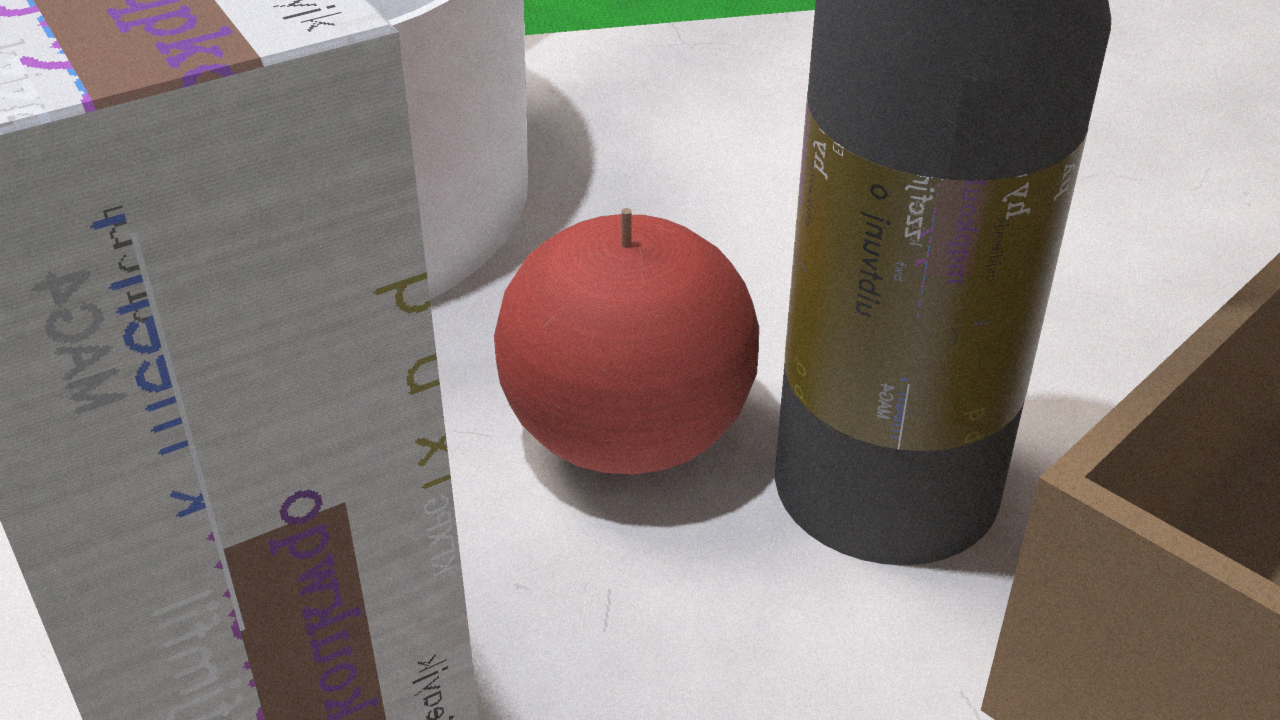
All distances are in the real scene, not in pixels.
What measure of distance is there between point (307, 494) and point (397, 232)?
0.137ft

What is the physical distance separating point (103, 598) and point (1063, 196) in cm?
20.7

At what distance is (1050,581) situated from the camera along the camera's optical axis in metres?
0.294

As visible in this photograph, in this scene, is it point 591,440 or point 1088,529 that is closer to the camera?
point 1088,529

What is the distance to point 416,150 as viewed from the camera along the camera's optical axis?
0.411 m

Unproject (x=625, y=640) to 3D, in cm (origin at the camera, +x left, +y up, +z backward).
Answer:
(0.3, -6.7, -34.6)

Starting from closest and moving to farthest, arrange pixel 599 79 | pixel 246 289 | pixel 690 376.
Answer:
pixel 246 289
pixel 690 376
pixel 599 79

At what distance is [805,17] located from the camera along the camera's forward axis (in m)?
0.590

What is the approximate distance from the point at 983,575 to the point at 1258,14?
0.346m

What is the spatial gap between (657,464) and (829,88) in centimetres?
11.3

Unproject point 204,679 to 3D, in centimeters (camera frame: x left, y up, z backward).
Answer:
(6.3, -4.7, -21.1)

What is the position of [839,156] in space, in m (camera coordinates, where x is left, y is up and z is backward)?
(-0.042, 0.042, -0.301)

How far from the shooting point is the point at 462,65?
1.345ft

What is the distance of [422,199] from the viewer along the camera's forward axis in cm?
42.3

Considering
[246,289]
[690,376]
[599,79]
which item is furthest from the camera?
[599,79]

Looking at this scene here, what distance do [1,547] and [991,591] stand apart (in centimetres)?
25.0

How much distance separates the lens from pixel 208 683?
0.694 ft

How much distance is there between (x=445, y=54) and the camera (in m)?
0.402

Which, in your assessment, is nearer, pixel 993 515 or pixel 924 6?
pixel 924 6

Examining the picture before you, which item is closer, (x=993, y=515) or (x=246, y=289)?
(x=246, y=289)

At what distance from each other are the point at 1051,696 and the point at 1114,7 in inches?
14.78

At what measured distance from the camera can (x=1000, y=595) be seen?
0.357m

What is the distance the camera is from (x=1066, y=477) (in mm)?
282
